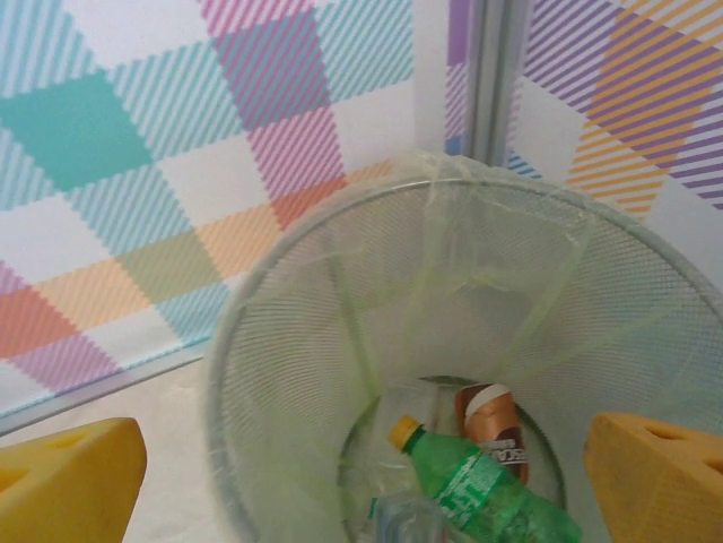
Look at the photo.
The green plastic bottle located at (x=478, y=492) lies roughly 30.1 centimeters from the fingertips.
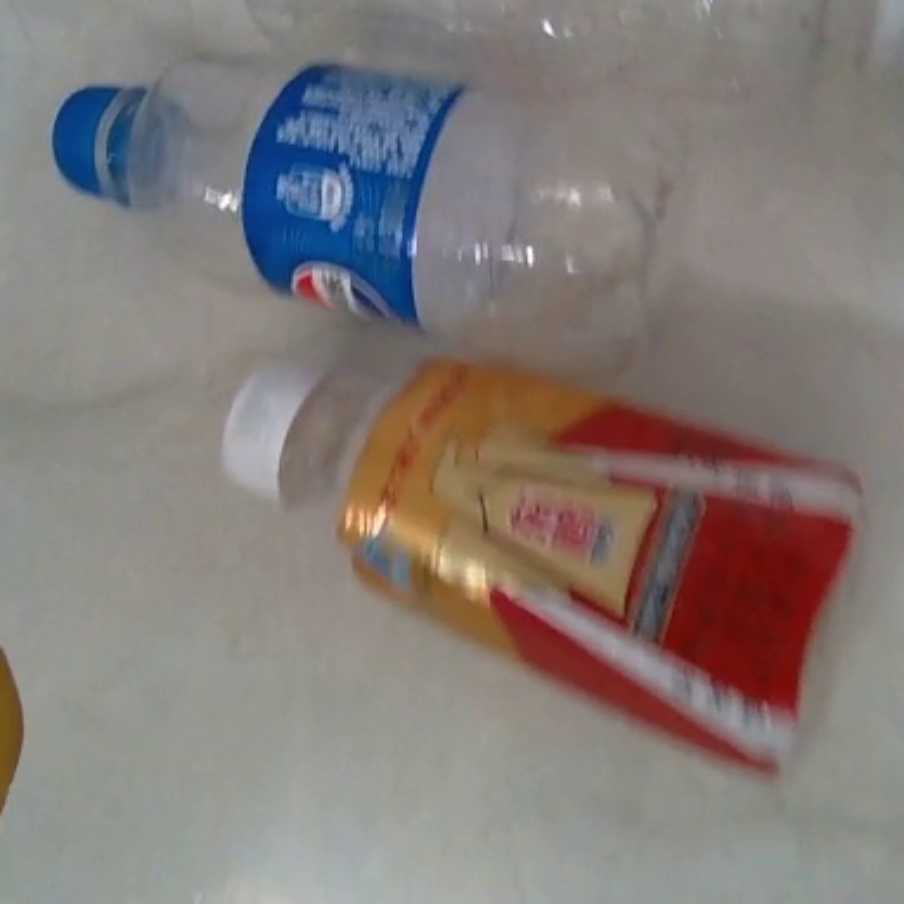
The blue cap located at (x=91, y=128) lies roughly 18.9 centimeters from the fingertips.
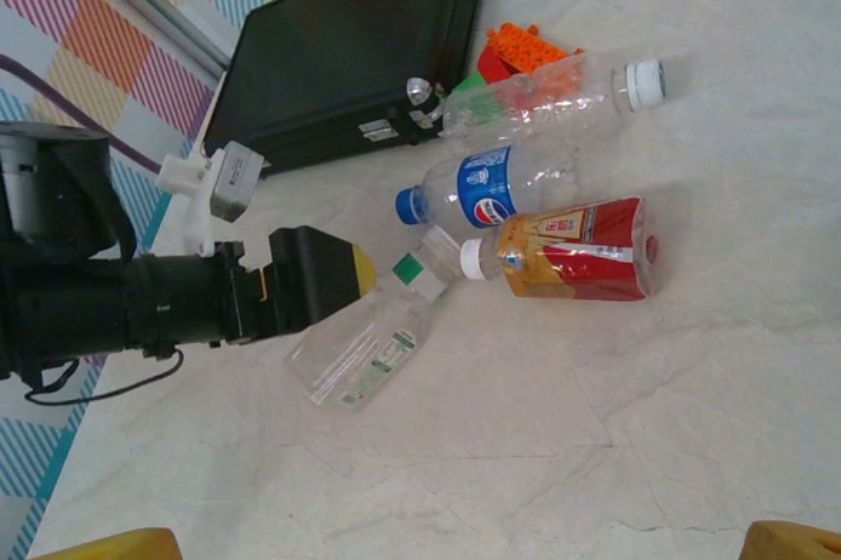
The white cap located at (x=646, y=77) lies roughly 38.0 centimeters from the fingertips.
